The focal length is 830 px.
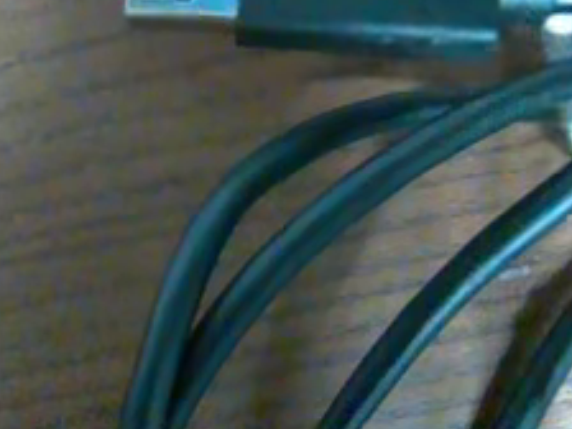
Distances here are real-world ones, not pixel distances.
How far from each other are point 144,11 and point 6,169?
27 mm

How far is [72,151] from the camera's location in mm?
105

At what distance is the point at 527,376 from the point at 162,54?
6.2 cm

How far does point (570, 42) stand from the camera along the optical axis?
11.0cm

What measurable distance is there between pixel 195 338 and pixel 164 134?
2.9cm

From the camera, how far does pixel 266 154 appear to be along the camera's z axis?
0.332ft

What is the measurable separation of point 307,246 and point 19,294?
0.123 feet

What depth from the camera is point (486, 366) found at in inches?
4.50

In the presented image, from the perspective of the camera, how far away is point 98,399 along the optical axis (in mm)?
104

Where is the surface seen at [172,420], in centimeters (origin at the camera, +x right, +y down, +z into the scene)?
(-1.3, 2.3, 9.1)

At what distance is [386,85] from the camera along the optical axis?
0.374 ft

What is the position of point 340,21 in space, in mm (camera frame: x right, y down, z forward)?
(6, -22, 100)

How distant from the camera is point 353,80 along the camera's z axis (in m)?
0.11

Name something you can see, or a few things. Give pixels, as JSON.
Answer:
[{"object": "black cable", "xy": [180, 317]}]

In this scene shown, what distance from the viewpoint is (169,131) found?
108 millimetres
